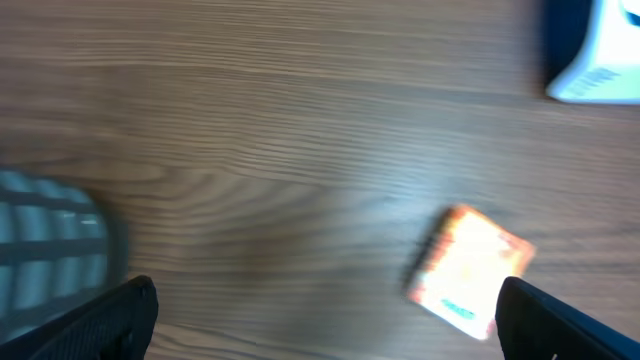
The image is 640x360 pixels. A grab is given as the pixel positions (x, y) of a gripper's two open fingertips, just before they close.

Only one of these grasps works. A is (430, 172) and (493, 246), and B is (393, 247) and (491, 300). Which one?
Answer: B

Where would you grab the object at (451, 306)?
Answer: [[422, 236], [506, 281]]

